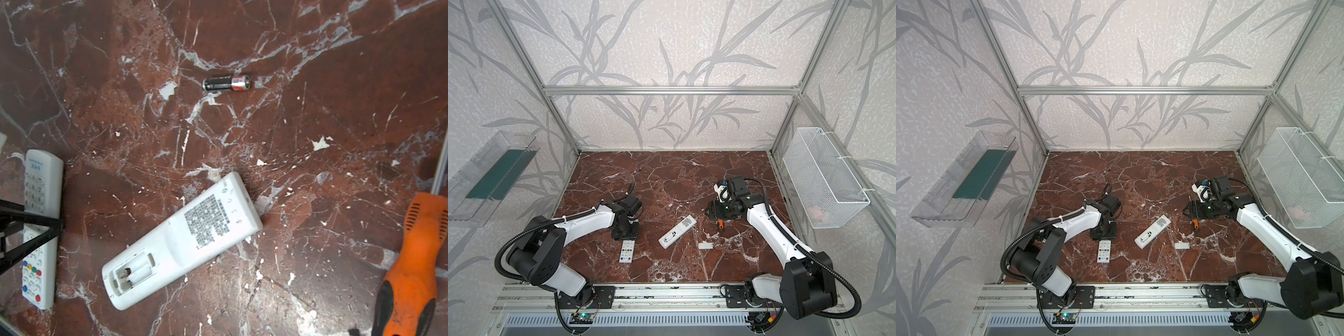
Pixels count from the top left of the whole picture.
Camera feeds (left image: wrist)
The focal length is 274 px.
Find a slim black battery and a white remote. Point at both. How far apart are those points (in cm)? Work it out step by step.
Slim black battery: at (226, 83), depth ~ 22.3 cm
White remote: at (183, 238), depth ~ 23.7 cm
Offset in the image plane ~ 12.6 cm
Depth offset = 23.7 - 22.3 = 1.4 cm
Straight-line distance = sqrt(offset in the image plane**2 + depth offset**2) = sqrt(12.6**2 + 1.4**2) = 12.7 cm
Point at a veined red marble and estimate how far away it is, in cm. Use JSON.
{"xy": [342, 36], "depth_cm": 19.3}
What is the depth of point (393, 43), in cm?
18.0
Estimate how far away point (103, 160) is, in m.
0.305
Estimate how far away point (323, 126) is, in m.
0.201
